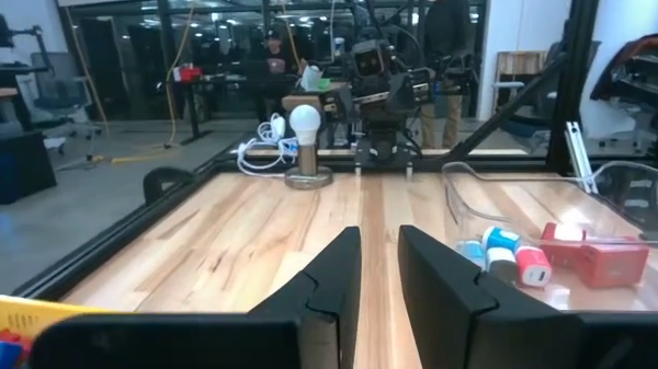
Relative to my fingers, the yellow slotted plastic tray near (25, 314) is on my left.
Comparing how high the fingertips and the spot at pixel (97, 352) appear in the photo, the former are higher.
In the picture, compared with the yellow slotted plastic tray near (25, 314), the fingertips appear higher.
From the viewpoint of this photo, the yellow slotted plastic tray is 0.292 metres away.
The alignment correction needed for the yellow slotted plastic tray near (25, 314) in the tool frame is 0.281 metres to the left and 0.150 metres down.
